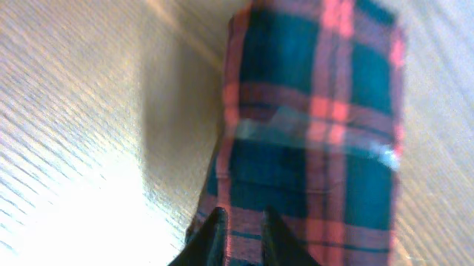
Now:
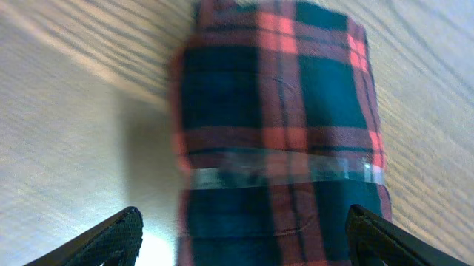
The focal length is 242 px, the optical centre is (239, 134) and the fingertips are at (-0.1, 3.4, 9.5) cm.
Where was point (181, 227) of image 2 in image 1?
[222, 169]
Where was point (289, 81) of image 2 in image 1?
[341, 61]
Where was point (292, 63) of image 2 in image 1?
[345, 46]
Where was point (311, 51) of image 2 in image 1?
[361, 39]
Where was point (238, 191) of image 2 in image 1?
[280, 147]
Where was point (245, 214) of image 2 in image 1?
[283, 168]
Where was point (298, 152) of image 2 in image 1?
[337, 125]
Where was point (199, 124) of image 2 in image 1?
[255, 79]
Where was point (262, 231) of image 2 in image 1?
[296, 186]
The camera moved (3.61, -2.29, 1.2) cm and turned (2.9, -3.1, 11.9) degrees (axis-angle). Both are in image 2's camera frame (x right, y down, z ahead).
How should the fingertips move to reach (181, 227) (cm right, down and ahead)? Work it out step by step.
In image 1: (222, 169)
Lens distortion: small
Without the rotation = (222, 169) rotated by (-2.9, 3.1, -11.9) degrees = (244, 183)
Disparity in x = 244 - 181 = 63 px
Pixels from centre = 244 - 239 = 5 px
Depth = (focal length * move right - pixels from centre * move ahead) / disparity = (242 * 3.61 - 5 * 1.2) / 63 = (873.62 - 6) / 63 = 867.62 / 63 = 13.8 cm
Right of the camera = (x - centre x) * depth / focal length = (181 - 239) * 13.8 / 242 = -3.3 cm
Down from the camera = (y - centre y) * depth / focal length = (227 - 134) * 13.8 / 242 = 5.3 cm
From the fingertips = (right, down, depth) - fingertips = (-3.3, 5.3, 13.8) - (-0.1, 3.4, 9.5) = (-3.2, 1.9, 4.3) cm
Would the fingertips close on that exact spot? no
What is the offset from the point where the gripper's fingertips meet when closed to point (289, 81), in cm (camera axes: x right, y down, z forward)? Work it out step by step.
In image 1: (341, 61)
Lens distortion: small
Without the rotation = (341, 61) rotated by (-2.9, 3.1, -11.9) degrees = (339, 52)
Disparity in x = 339 - 289 = 50 px
Pixels from centre = 339 - 239 = 100 px
Depth = (focal length * move right - pixels from centre * move ahead) / disparity = (242 * 3.61 - 100 * 1.2) / 50 = (873.62 - 120) / 50 = 753.62 / 50 = 15.1 cm
Right of the camera = (x - centre x) * depth / focal length = (289 - 239) * 15.1 / 242 = 3.1 cm
Down from the camera = (y - centre y) * depth / focal length = (81 - 134) * 15.1 / 242 = -3.3 cm
From the fingertips = (right, down, depth) - fingertips = (3.1, -3.3, 15.1) - (-0.1, 3.4, 9.5) = (3.2, -6.7, 5.6) cm
Would the fingertips close on that exact spot? no
